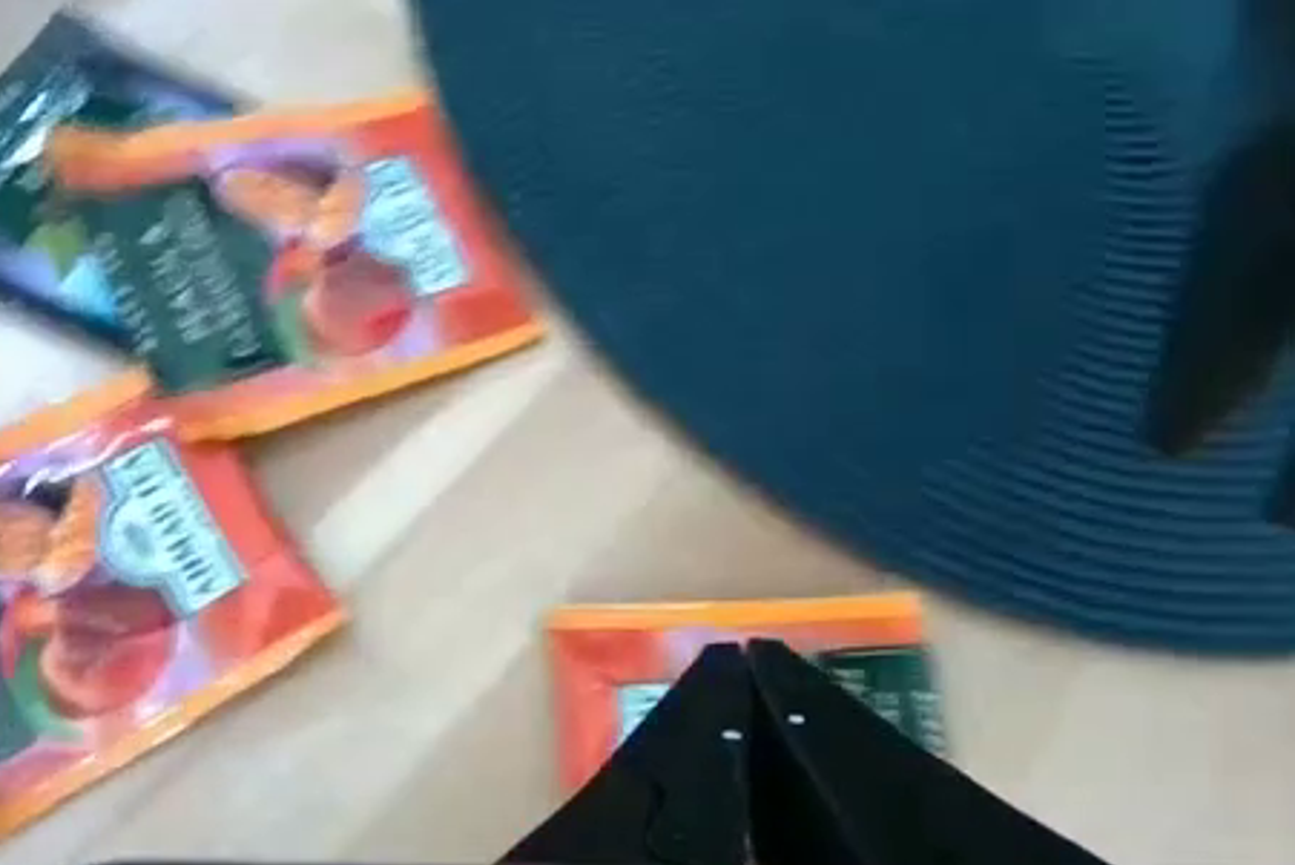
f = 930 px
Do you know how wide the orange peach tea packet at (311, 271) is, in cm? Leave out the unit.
7.4
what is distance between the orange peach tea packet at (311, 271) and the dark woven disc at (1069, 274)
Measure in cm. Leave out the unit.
17.8
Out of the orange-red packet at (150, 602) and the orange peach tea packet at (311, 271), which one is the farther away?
orange peach tea packet
